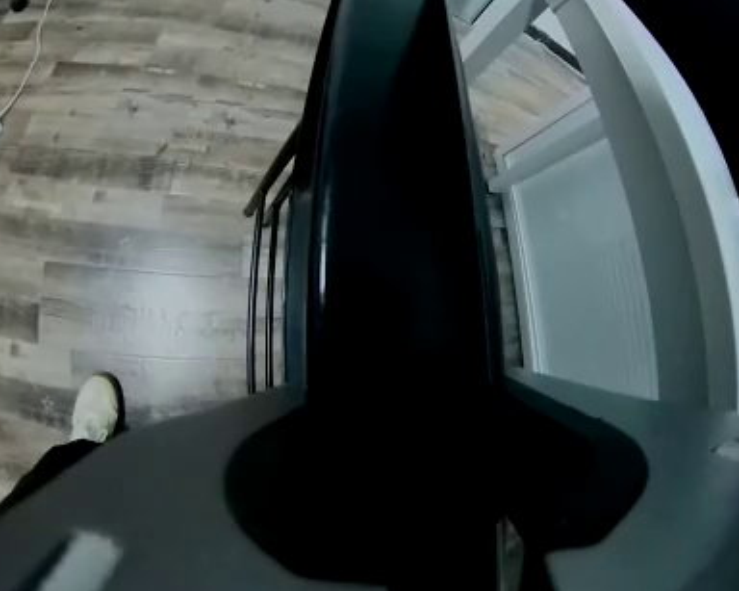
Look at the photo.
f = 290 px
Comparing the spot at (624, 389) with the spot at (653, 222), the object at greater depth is the spot at (624, 389).
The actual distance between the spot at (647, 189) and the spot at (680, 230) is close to 5 centimetres.
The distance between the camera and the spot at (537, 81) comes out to 125 centimetres.
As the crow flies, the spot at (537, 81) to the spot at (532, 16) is 151 centimetres.
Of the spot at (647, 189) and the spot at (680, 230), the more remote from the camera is the spot at (647, 189).
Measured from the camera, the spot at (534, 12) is 25 centimetres away.
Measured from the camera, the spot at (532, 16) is 26 centimetres away.
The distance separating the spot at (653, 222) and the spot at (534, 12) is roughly 38 centimetres.
